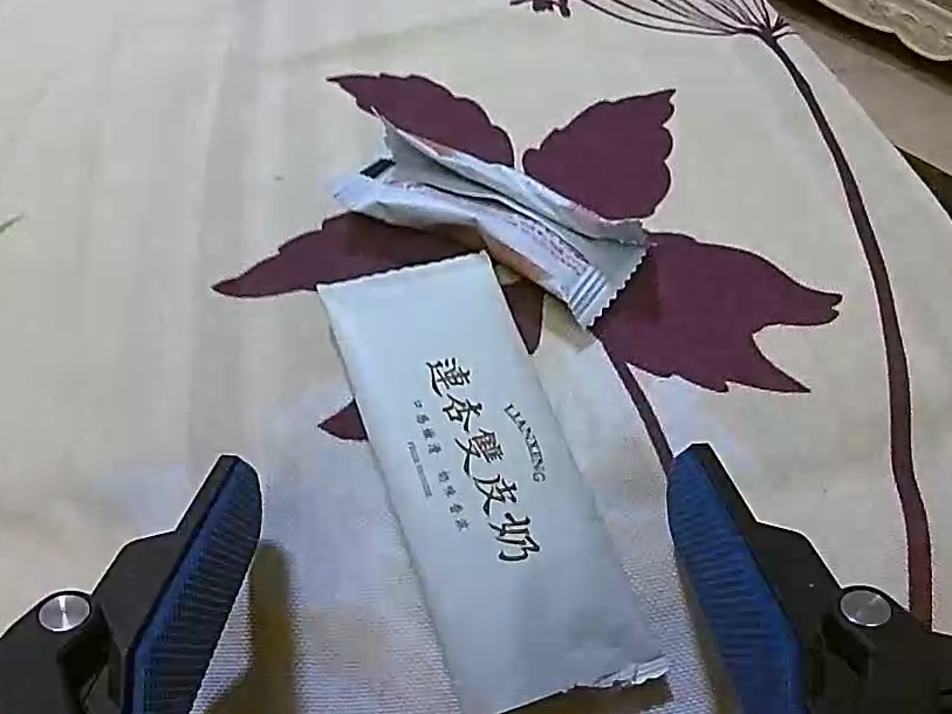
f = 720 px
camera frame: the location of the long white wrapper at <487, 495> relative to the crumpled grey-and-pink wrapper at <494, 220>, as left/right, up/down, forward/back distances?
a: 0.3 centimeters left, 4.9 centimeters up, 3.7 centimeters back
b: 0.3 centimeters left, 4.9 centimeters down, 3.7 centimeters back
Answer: b
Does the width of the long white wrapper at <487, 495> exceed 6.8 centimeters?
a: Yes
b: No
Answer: b
